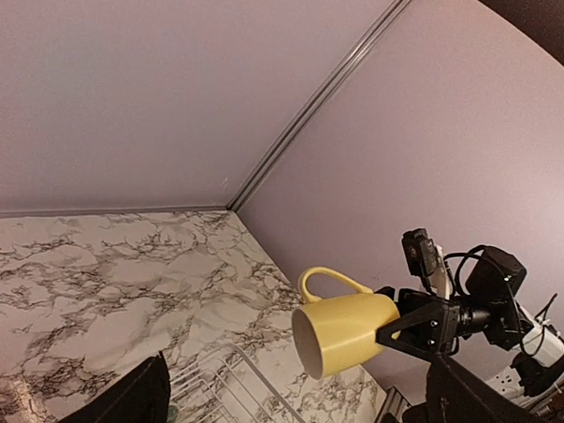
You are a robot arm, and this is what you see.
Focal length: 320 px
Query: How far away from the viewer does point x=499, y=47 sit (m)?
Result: ~0.593 m
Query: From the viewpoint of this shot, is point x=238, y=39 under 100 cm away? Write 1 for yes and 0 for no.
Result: 1
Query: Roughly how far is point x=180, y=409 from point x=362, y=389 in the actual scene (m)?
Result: ~0.474 m
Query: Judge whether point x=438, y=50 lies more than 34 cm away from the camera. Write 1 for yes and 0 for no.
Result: 1
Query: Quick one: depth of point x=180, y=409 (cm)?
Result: ~39.2 cm
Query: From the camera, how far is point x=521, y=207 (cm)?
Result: ~59.5 cm
